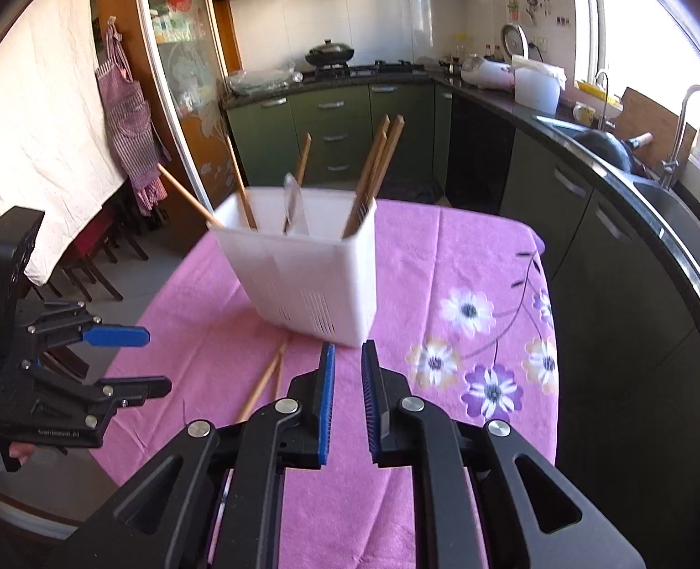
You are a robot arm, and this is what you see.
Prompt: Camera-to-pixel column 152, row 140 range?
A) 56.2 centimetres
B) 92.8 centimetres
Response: B) 92.8 centimetres

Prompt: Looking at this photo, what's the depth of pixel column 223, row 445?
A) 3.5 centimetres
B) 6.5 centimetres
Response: B) 6.5 centimetres

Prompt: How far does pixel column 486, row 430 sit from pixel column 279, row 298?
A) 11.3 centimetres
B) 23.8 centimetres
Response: B) 23.8 centimetres

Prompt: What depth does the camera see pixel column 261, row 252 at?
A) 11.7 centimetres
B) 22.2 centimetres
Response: B) 22.2 centimetres

